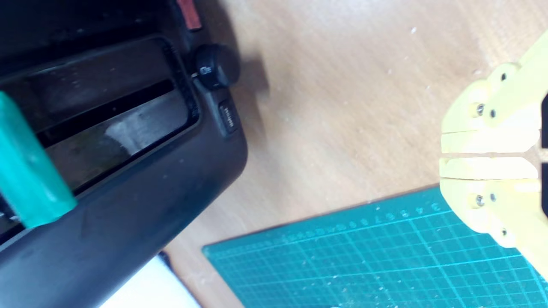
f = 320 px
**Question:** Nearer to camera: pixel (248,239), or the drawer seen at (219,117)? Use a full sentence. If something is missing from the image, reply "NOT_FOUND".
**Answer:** NOT_FOUND

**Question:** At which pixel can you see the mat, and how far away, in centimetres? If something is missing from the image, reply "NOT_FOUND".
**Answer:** (385,256), 35.3 centimetres

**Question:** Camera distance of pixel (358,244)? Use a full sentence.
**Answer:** The camera sees pixel (358,244) at a depth of 36.3 centimetres.

